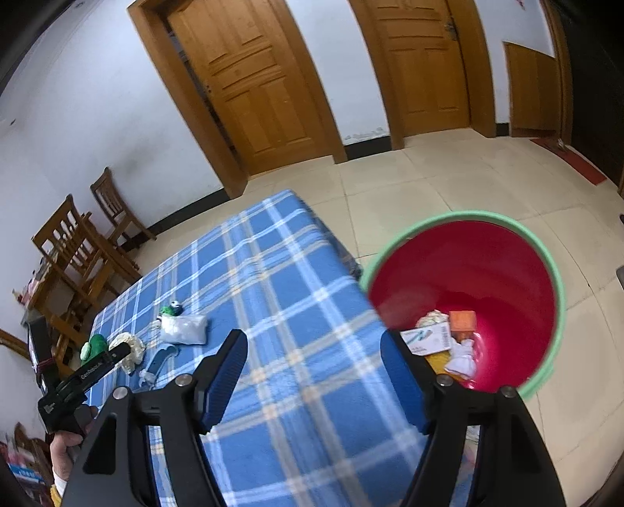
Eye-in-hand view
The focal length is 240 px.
[request] Which one is less deep in the scene, the spot at [452, 387] or the spot at [331, 381]?
[reply] spot at [452, 387]
[request] the spot at [222, 232] or the spot at [124, 224] nearer to camera
[reply] spot at [222, 232]
[request] How far is the spot at [359, 353] from where the picture was taken in mm? Number only.
[reply] 182
